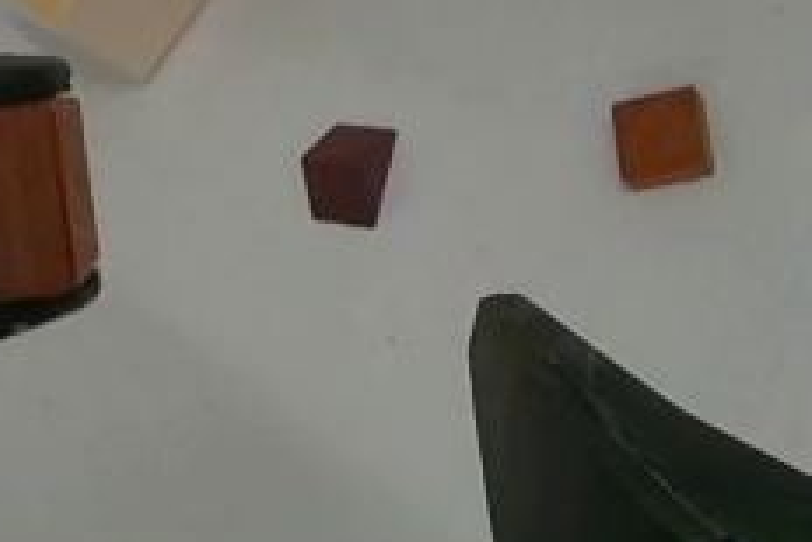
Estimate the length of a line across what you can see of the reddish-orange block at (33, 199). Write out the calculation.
True size ~ 3.1 cm
Edge pixels: (21, 105), (46, 296)
Apparent size = sqrt((46 - 21)**2 + (296 - 105)**2) = 193 px
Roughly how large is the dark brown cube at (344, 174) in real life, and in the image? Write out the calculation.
True size ~ 3.7 cm
Edge pixels: (335, 220), (354, 128)
Apparent size = sqrt((354 - 335)**2 + (220 - 128)**2) = 94 px
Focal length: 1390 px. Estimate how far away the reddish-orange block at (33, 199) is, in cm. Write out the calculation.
Distance from the camera = focal length * true size / apparent size = 1390 * 3.1 / 193 = 22.3 cm
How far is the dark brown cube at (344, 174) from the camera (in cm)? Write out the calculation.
Distance from the camera = focal length * true size / apparent size = 1390 * 3.7 / 94 = 54.7 cm
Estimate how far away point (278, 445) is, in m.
0.53
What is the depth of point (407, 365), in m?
0.52
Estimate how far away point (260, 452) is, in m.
0.54
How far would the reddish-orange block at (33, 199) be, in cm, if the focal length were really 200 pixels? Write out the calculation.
Distance from the camera = focal length * true size / apparent size = 200 * 3.1 / 193 = 3.2 cm
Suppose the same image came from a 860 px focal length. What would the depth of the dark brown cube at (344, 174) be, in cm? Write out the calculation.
Distance from the camera = focal length * true size / apparent size = 860 * 3.7 / 94 = 33.9 cm
